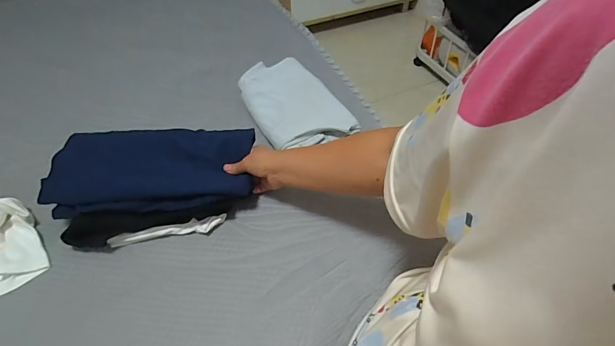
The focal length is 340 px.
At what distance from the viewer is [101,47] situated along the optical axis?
926 mm

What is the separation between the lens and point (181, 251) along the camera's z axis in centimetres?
56.2

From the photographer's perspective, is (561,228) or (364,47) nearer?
(561,228)

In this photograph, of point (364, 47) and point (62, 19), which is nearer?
point (62, 19)

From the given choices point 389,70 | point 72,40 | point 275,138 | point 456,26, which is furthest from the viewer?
point 389,70

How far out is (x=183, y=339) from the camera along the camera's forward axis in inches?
18.67

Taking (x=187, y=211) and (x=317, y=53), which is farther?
(x=317, y=53)

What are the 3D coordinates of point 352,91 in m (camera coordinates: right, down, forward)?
(0.111, -0.203, 0.848)

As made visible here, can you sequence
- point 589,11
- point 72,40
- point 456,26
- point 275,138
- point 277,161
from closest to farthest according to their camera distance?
point 589,11 → point 277,161 → point 275,138 → point 72,40 → point 456,26

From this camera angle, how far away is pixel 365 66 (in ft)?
6.068

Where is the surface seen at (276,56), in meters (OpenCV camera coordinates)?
(-0.084, -0.319, 0.934)

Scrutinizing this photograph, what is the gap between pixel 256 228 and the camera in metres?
0.581

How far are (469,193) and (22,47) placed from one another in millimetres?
1103

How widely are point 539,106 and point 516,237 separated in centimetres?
6.9

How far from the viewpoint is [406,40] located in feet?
5.964

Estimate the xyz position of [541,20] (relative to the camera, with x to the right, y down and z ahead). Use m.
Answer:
(0.117, -0.076, 0.170)

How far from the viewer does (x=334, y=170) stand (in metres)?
0.463

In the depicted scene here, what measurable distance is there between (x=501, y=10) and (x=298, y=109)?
41.78 inches

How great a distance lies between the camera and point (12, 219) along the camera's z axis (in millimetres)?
577

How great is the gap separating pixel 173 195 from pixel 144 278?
0.449 feet

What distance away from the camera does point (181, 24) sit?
3.303ft

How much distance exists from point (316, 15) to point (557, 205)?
1.841m

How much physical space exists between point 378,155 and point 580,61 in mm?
276
